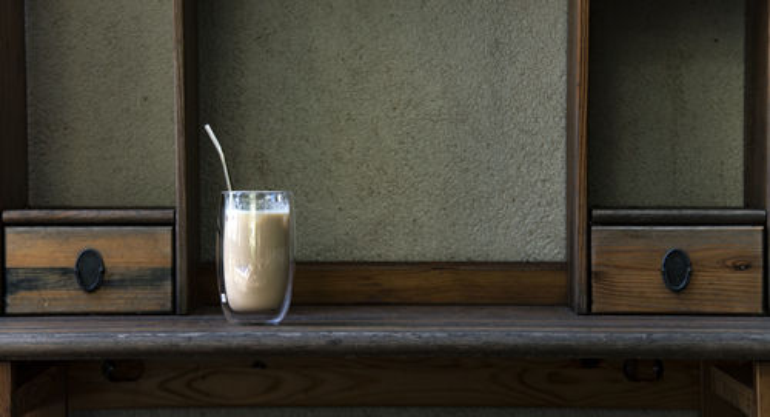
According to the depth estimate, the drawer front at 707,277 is 1072 mm from the camera.
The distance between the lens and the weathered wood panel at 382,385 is 1217 mm.
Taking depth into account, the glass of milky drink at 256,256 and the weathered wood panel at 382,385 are 283 mm apart.
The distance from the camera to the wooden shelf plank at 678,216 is 1072 mm.
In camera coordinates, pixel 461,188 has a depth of 1203 mm.
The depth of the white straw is 1072 mm.
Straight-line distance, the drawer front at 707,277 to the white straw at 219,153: 548 mm.
